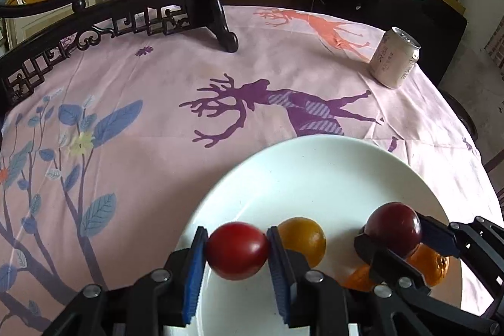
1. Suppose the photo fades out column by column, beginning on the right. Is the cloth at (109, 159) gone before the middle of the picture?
No.
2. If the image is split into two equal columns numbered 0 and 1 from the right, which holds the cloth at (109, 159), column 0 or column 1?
Column 1.
